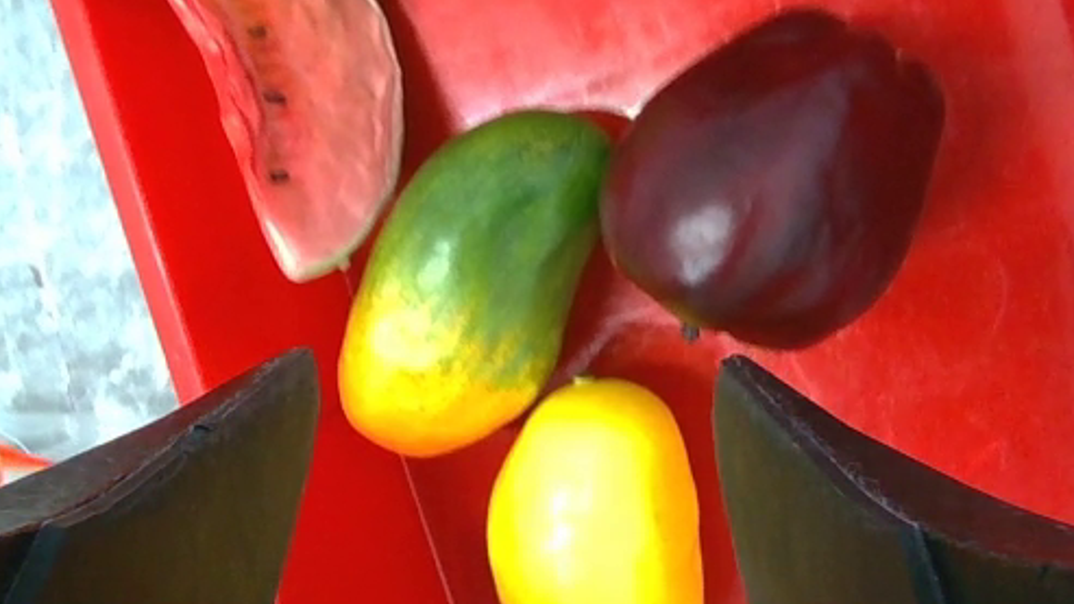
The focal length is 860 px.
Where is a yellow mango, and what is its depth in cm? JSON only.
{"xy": [595, 554], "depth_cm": 23.8}
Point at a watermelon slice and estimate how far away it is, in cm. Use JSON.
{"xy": [262, 62], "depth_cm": 25.8}
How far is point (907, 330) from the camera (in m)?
0.246
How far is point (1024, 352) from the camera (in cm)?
23.4
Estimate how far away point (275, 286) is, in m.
0.286
